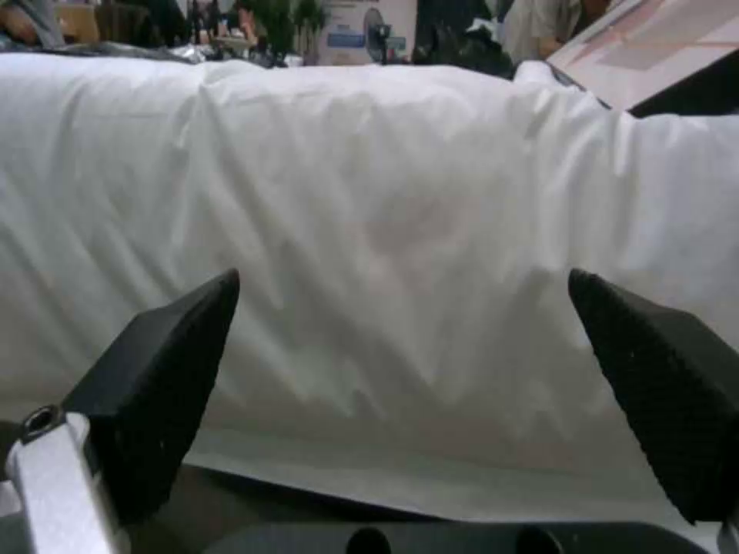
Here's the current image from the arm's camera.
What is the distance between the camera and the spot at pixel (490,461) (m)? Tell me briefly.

It's 0.289 metres away.

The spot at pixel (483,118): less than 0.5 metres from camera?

Yes

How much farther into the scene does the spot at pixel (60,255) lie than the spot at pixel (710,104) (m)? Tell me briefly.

Depth difference is 0.053 metres.

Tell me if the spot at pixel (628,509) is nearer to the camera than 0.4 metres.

Yes

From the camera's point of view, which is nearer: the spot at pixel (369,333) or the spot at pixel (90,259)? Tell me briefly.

Closer: the spot at pixel (369,333)

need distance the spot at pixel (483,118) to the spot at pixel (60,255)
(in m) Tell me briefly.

I get 0.378 metres.

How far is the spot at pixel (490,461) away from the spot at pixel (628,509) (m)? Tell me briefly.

Straight line: 0.102 metres.

